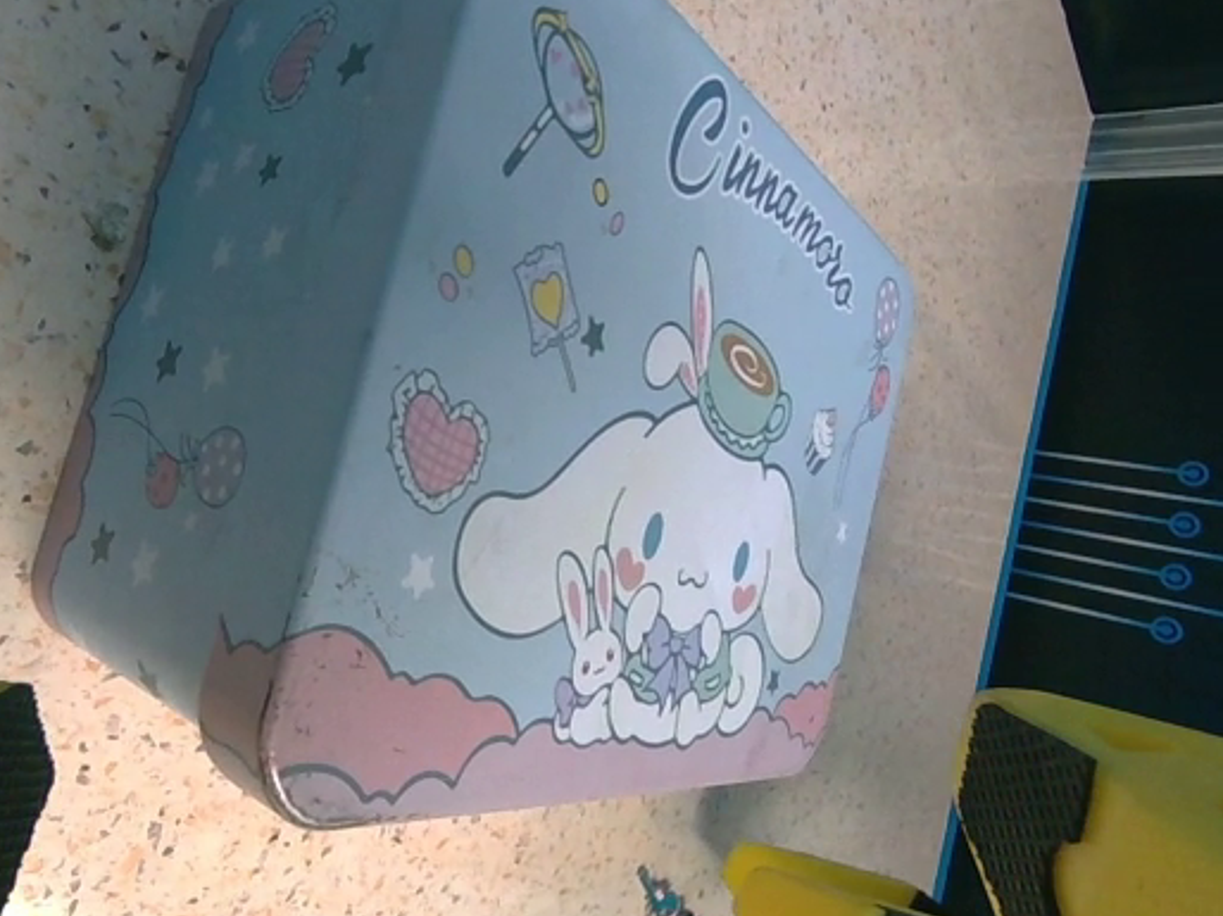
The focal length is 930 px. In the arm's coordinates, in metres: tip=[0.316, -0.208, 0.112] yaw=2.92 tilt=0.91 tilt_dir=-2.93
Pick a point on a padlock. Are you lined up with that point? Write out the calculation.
Padlock: at (667, 910)
Spot straight below the gripper: (301, 649)
Gap right in the image ≈ 0.208 m
Gap up in the image ≈ -0.185 m
Image right, in the arm's axes = (cos(yaw), sin(yaw)) = (cos(2.92), sin(2.92)) = (-0.976, 0.220)
Image up, in the arm's axes = (-sin(yaw), cos(yaw)) = (-0.220, -0.976)
Move = gap right × image right + gap up × image up = 0.208 × (-0.976, 0.220) + (-0.185) × (-0.220, -0.976) = (-0.162, 0.226) m
Goal = tip + move = (0.316, -0.208) + (-0.162, 0.226) = (0.154, 0.018) m
Distance to move = √((-0.162)² + 0.226²) = 0.278 m
Lined up (within 0.02 m)? 0.278 ≥ 0.02, so no
